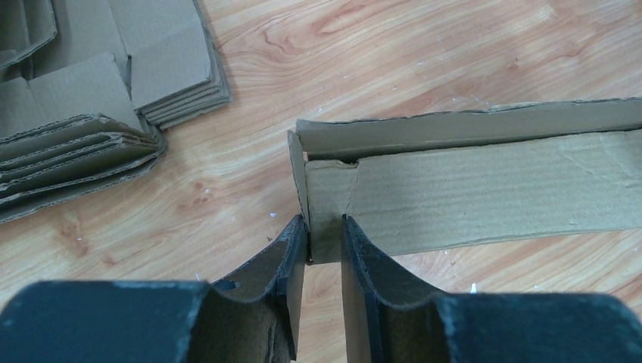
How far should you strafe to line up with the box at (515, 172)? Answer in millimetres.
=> Right: 95 mm
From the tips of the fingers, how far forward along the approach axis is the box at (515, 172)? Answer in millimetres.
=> 26 mm
